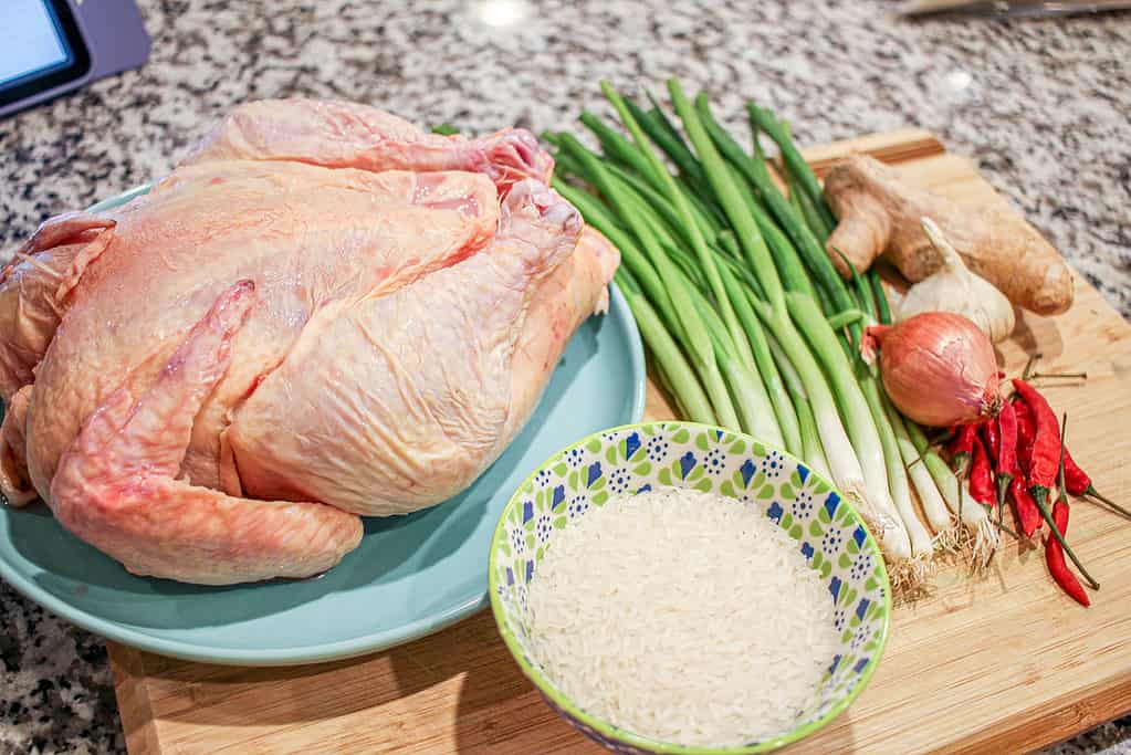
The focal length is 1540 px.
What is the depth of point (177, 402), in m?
0.507
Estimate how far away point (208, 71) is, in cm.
84.1
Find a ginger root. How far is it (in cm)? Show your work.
Location: (967, 230)
Opposite edges: (825, 194), (1071, 284)
Apparent span = √((1071 - 825)² + (284 - 194)²) = 262 px
Real span ≈ 11.7 cm
Distance from the camera = focal length · real span / apparent span = 1540 · 11.7 / 262 = 68.8 cm
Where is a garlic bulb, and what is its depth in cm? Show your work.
Location: (957, 292)
Opposite edges: (920, 220), (1013, 332)
Apparent span = √((1013 - 920)² + (332 - 220)²) = 146 px
Real span ≈ 6.2 cm
Distance from the camera = focal length · real span / apparent span = 1540 · 6.2 / 146 = 65.4 cm
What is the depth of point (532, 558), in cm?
54.0
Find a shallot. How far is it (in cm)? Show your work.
Location: (938, 368)
Opposite edges: (871, 327), (998, 408)
Apparent span = √((998 - 871)² + (408 - 327)²) = 151 px
Real span ≈ 6.1 cm
Distance from the camera = focal length · real span / apparent span = 1540 · 6.1 / 151 = 62.2 cm
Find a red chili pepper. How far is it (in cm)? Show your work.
Location: (1040, 443)
Opposite edges: (1034, 388), (1045, 506)
Apparent span = √((1045 - 1034)² + (506 - 388)²) = 119 px
Real span ≈ 4.8 cm
Distance from the camera = focal length · real span / apparent span = 1540 · 4.8 / 119 = 62.1 cm
